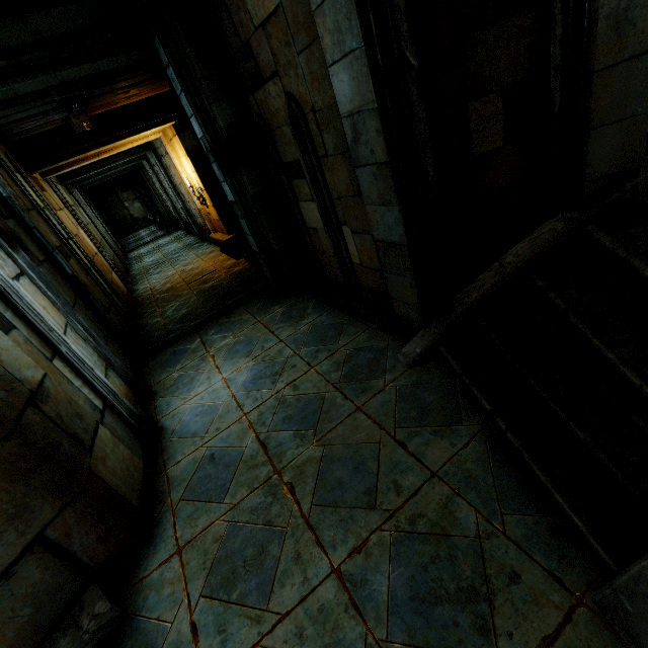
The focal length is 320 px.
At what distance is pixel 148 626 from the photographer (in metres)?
2.21

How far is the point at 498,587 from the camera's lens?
70.1 inches

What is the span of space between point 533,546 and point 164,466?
327 cm

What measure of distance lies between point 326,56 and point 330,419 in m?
3.06

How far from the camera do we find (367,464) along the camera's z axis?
2643mm

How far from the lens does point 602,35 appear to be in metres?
2.02

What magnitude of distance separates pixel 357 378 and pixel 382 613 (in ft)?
6.43

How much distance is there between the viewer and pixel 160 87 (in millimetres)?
6555

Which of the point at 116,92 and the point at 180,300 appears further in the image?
the point at 180,300

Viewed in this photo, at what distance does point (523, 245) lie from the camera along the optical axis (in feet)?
9.62

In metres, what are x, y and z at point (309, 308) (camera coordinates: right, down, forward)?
(-0.23, -0.25, 5.18)

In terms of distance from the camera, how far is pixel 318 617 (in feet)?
6.37

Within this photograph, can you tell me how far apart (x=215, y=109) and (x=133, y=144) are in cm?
601

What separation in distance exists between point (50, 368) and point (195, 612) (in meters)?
2.17

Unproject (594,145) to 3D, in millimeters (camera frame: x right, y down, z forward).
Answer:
(1954, -1289, 2338)

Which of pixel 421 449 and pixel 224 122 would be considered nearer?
pixel 421 449

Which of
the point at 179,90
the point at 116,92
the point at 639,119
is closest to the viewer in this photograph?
the point at 639,119

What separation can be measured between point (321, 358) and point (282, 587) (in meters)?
2.29

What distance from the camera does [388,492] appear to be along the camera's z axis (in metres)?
2.40

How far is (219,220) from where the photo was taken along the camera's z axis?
30.2 ft

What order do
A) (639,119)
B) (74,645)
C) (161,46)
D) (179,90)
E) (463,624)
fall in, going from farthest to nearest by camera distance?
(179,90) → (161,46) → (639,119) → (74,645) → (463,624)

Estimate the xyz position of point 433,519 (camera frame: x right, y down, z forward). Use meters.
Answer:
(0.73, 1.30, 2.15)
